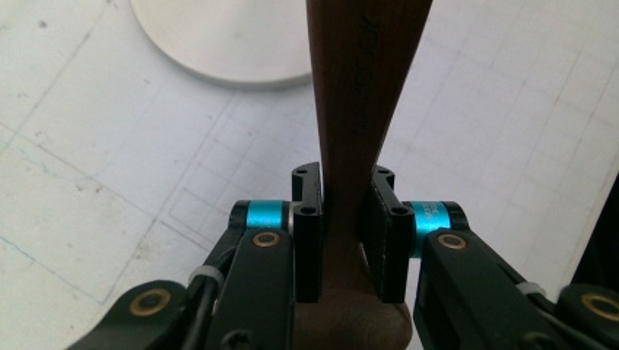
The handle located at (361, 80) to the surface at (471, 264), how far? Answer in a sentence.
They're about 4.3 centimetres apart.

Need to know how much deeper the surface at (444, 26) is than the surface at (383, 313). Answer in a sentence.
The gap is 12.7 centimetres.

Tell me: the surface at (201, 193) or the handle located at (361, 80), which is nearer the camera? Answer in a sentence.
That's the handle located at (361, 80).

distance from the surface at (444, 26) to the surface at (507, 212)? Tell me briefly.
approx 13.5 centimetres

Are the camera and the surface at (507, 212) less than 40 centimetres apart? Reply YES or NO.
YES.

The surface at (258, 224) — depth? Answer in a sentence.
It's 8.1 centimetres away.

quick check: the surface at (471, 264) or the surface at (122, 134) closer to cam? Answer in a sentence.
I'd say the surface at (471, 264).

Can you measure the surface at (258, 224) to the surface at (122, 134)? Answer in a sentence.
It's about 18.7 centimetres.

